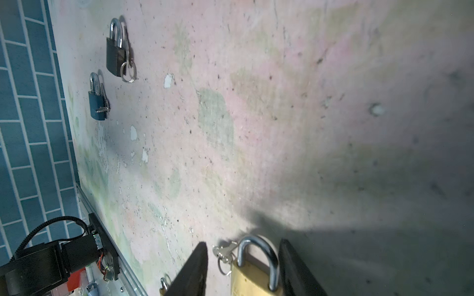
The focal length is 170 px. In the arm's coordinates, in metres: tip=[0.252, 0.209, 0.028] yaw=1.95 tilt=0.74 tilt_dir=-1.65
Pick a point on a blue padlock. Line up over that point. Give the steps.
Blue padlock: pixel (97, 100)
Where the gripper would land: (250, 240)
Gap right in the image: about -0.268 m
Gap up in the image: about 0.098 m
Image right, in the arm's axes = (cos(yaw), sin(yaw)) = (cos(1.95), sin(1.95)) = (-0.370, 0.929)
Image up, in the arm's axes = (-sin(yaw), cos(yaw)) = (-0.929, -0.370)
Move = gap right * image right + gap up * image up = -0.268 * (-0.370, 0.929) + 0.098 * (-0.929, -0.370) = (0.008, -0.285) m
New position = tip + move = (0.252, 0.209) + (0.008, -0.285) = (0.260, -0.076) m
Length of the move = sqrt(0.008^2 + (-0.285)^2) = 0.285 m
Already lined up (within 0.02 m)? 0.285 >= 0.02, so no
